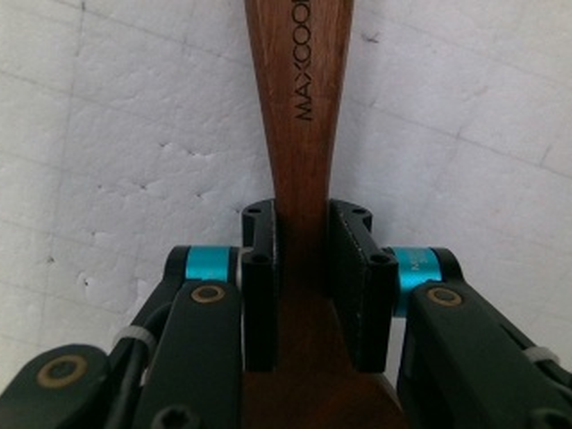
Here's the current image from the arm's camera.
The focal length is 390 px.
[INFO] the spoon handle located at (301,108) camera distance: 8 cm
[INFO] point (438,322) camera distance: 6 cm
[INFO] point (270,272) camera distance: 7 cm
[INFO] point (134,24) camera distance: 9 cm
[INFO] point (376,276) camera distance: 7 cm
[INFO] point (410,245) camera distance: 11 cm
